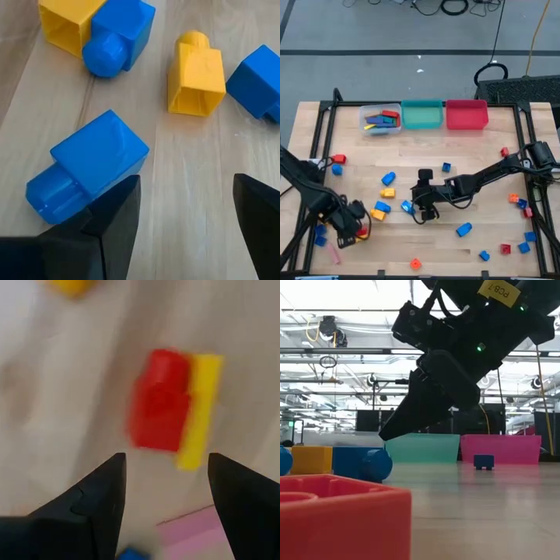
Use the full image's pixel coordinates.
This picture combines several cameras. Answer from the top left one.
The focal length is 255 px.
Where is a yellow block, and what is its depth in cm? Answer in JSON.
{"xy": [195, 74], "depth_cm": 16.1}
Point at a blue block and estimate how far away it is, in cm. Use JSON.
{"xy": [90, 168], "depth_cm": 12.0}
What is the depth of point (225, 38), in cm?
23.2
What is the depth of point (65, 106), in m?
0.165
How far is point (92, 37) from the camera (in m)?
0.165
